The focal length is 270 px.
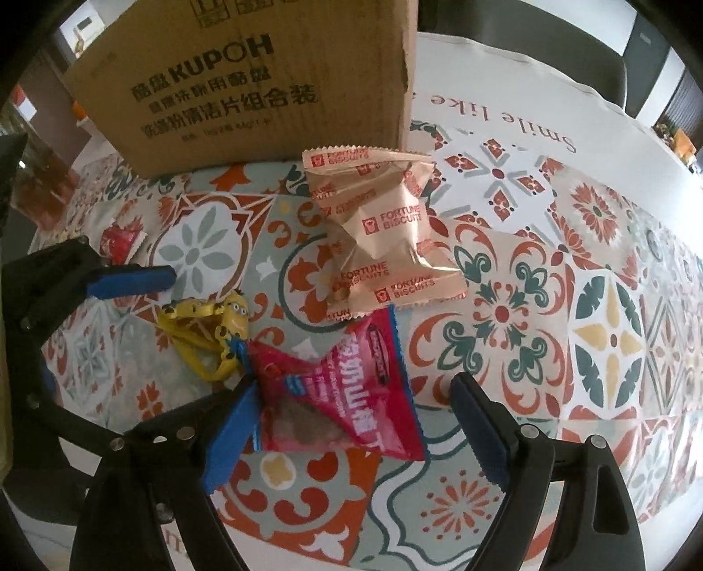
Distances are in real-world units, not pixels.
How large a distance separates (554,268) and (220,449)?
0.18 metres

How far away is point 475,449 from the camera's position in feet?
0.27

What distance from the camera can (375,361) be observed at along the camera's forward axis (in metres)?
0.09

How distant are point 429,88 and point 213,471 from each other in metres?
0.30

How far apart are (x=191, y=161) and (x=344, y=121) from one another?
0.12m

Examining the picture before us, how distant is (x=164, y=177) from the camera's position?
180 mm

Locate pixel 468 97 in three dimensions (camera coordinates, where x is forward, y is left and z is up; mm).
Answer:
(180, -104, 188)

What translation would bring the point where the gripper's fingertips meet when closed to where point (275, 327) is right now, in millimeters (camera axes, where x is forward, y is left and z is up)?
(2, 41, 24)

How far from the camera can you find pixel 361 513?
101 millimetres

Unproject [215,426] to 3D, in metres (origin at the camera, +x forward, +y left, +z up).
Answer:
(0.072, 0.045, -0.040)

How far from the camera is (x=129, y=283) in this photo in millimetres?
114

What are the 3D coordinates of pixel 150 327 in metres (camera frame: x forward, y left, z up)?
(0.138, 0.132, -0.016)

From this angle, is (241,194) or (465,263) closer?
(465,263)

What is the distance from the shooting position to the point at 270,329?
0.13m

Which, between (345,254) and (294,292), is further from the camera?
(294,292)

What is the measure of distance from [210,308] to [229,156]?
0.375ft

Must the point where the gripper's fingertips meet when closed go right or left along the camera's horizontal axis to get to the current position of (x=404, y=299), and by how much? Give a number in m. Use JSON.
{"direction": "right", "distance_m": 0.021}

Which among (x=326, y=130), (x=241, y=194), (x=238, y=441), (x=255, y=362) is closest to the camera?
(x=238, y=441)

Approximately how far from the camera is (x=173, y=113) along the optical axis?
0.11 m

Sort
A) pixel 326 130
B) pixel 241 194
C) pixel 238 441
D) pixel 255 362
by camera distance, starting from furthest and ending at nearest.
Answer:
pixel 241 194
pixel 326 130
pixel 255 362
pixel 238 441

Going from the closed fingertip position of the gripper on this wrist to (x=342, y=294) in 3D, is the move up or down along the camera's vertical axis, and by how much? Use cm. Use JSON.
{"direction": "up", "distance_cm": 4.0}

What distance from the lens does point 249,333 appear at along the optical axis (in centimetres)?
13.1

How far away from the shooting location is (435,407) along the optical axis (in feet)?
0.37

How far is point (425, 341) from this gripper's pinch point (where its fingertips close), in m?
0.04

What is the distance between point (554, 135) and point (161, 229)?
13.57 inches

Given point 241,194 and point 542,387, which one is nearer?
point 542,387

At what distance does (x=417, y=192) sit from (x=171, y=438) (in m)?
0.14
